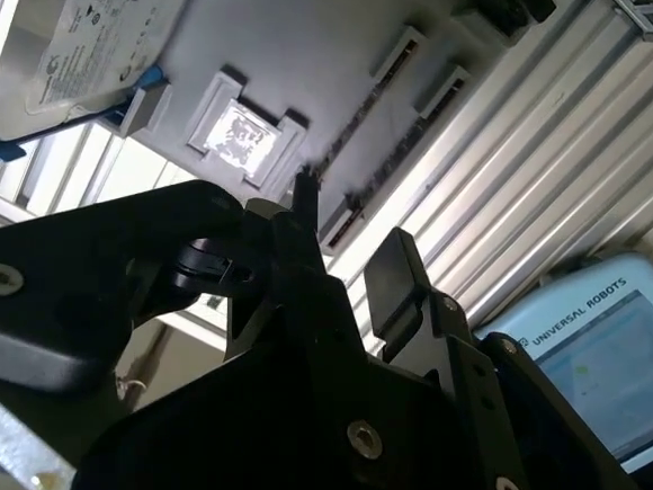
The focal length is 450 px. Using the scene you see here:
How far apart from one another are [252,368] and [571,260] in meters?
0.337

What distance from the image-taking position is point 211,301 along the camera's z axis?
0.363 meters

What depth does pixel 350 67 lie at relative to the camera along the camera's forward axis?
10.70 inches

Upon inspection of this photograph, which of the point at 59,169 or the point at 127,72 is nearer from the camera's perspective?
the point at 127,72

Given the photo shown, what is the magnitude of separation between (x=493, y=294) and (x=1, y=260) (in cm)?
34.9

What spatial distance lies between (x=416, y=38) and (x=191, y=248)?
210 mm

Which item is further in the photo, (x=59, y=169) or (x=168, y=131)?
(x=59, y=169)

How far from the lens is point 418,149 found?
0.970 feet

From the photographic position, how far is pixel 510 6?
20.7 centimetres

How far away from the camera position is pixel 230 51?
0.268 m

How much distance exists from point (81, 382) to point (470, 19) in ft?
0.864

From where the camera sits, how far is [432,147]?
30.5cm

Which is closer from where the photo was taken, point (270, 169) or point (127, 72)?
point (127, 72)

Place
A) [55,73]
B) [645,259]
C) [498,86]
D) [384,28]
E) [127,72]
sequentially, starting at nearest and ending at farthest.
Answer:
[55,73] → [127,72] → [384,28] → [498,86] → [645,259]

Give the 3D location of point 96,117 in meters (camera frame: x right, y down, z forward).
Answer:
(-0.123, -0.068, 0.237)

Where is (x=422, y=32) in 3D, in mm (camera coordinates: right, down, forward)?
(58, -128, 262)

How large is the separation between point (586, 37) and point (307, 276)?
0.910 feet

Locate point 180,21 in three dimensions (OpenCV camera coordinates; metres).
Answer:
(-0.086, -0.132, 0.260)

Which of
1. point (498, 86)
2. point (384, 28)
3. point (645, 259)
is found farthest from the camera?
point (645, 259)

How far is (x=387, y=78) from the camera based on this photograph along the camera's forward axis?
27.3cm

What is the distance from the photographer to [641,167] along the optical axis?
310 mm

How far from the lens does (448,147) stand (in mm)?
304

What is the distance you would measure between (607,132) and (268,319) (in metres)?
0.306
